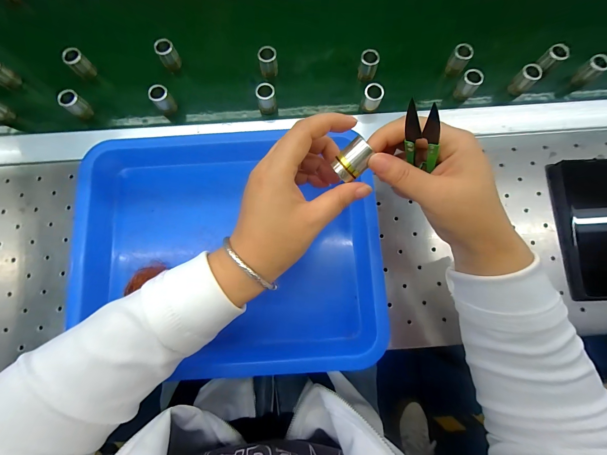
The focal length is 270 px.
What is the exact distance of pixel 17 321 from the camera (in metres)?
0.31

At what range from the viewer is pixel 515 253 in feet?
0.65

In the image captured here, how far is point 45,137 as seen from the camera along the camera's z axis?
35.3cm

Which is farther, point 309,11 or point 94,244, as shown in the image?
point 309,11

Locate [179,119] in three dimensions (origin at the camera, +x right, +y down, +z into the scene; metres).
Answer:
(-0.169, -0.146, 0.370)

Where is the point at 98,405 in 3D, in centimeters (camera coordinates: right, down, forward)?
(-14.1, 12.2, 18.7)

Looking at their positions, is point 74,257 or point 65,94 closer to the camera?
point 74,257

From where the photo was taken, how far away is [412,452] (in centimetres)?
84.4

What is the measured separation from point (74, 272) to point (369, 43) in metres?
0.55

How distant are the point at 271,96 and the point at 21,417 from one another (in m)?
0.35

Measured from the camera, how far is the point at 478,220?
0.620ft

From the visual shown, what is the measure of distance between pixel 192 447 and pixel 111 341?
6.28 inches

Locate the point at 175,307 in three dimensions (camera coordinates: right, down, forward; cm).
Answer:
(-8.7, 5.4, 18.5)

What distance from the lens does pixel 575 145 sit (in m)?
0.34

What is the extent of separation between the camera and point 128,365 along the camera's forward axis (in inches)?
7.33

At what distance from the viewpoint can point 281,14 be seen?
0.46 metres

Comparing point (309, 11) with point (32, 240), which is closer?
point (32, 240)

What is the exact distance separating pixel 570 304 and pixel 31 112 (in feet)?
2.37

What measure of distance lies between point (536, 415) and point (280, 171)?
287mm

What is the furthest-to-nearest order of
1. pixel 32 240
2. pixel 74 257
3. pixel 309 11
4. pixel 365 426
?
1. pixel 309 11
2. pixel 32 240
3. pixel 74 257
4. pixel 365 426

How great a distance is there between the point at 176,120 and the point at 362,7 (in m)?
0.36

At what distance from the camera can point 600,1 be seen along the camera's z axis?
17.55 inches

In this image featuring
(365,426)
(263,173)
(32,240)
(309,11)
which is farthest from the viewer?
(309,11)
